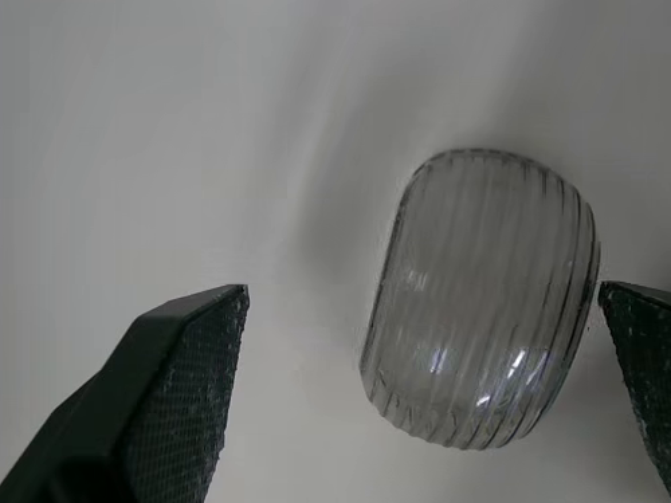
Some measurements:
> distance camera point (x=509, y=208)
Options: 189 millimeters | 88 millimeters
88 millimeters
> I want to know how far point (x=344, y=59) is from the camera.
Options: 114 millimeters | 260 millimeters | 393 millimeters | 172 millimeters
114 millimeters
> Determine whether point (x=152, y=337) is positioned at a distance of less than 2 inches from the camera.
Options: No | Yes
No
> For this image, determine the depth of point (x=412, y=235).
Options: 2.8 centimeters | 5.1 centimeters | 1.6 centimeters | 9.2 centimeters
9.2 centimeters
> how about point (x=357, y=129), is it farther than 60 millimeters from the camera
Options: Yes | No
Yes
